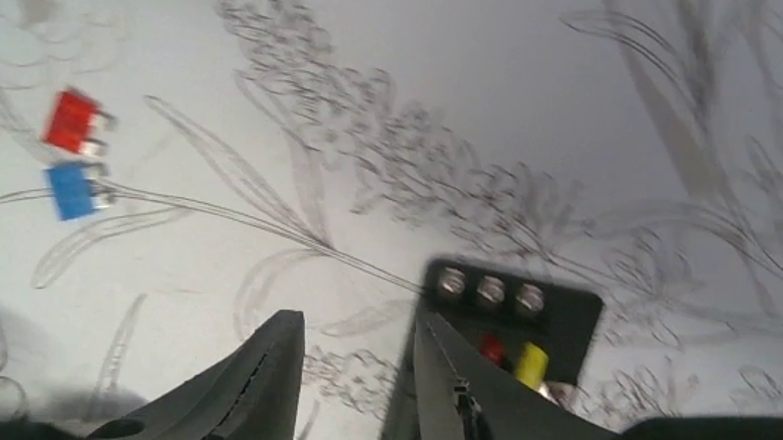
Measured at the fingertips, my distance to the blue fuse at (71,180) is 122 mm.
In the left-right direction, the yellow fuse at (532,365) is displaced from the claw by 63 mm to the right.
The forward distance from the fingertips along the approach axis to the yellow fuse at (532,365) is 18 mm.
